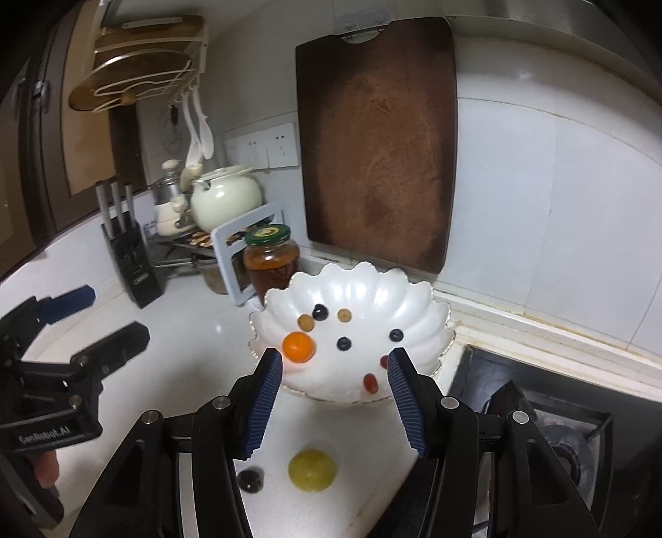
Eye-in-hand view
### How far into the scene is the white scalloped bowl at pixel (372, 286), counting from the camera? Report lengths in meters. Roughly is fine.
0.45 meters

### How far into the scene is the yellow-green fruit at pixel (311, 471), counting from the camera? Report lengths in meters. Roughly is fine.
0.19 meters

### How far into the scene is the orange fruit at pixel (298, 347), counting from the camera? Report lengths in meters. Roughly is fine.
0.34 meters

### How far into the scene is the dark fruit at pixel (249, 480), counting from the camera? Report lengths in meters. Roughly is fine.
0.19 meters

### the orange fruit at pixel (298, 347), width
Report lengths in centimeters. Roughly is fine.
5 centimeters

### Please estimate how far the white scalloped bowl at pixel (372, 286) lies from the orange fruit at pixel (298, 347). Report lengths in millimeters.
181 millimeters

